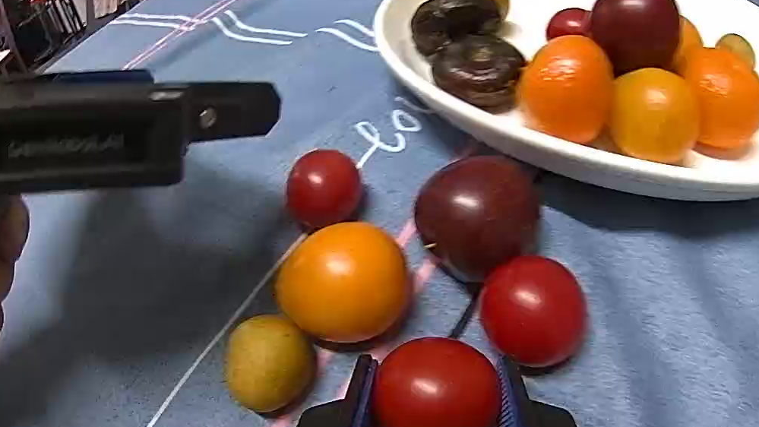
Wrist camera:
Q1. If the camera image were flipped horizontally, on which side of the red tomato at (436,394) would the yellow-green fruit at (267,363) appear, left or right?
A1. Right.

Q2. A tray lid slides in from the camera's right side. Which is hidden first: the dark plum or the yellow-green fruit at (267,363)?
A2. The dark plum.

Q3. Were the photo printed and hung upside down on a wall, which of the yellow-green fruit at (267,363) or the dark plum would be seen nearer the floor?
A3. The dark plum.

